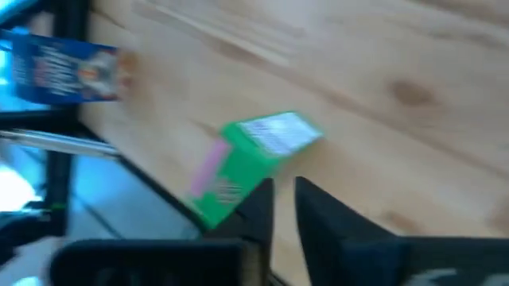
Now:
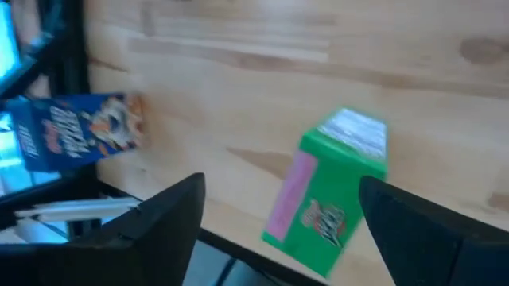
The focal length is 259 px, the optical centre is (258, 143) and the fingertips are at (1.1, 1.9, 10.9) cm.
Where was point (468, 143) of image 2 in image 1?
[378, 164]
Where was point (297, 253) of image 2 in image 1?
[205, 210]
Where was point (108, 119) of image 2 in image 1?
[96, 69]
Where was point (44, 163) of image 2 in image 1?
[30, 92]
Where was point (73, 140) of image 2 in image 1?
[60, 79]
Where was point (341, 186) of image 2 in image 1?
[238, 167]
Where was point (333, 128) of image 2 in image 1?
[255, 125]
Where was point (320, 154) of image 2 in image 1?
[234, 142]
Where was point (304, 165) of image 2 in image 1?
[217, 145]
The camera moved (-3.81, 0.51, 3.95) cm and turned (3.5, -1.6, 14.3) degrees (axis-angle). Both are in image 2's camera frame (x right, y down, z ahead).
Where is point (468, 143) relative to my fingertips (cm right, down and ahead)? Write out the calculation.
Same point in image 1: (378, 164)
Lens distortion: small
Corrected for the turn = (378, 164) rotated by (-3.5, 1.6, -14.3) degrees = (391, 148)
Disparity in x = 391 - 468 = -77 px
Pixels from centre = 391 - 258 = 133 px
Depth = (focal length * move right - pixels from centre * move ahead) / disparity = (259 * (-3.81) - 133 * 3.95) / (-77) = (-986.79 - 525.35) / (-77) = -1512.14 / (-77) = 19.6 cm
Right of the camera ~ 16.1 cm
Down from the camera ~ 0.0 cm
From the fingertips = (right, down, depth) - fingertips = (16.1, 0.0, 19.6) - (1.1, 1.9, 10.9) = (15.0, -1.9, 8.7) cm
Between the fingers? no
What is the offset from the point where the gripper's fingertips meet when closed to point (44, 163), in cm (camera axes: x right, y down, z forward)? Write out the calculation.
Same point in image 1: (30, 92)
Lens distortion: small
Corrected for the turn = (30, 92) rotated by (-3.5, 1.6, -14.3) degrees = (40, 164)
Disparity in x = 40 - 44 = -4 px, too small to triangulate
Depth ~ 24.3 cm
Right of the camera ~ -20.5 cm
Down from the camera ~ 1.9 cm
From the fingertips = (right, down, depth) - fingertips = (-20.5, 1.9, 24.3) - (1.1, 1.9, 10.9) = (-21.6, 0.0, 13.4) cm
Between the fingers? no
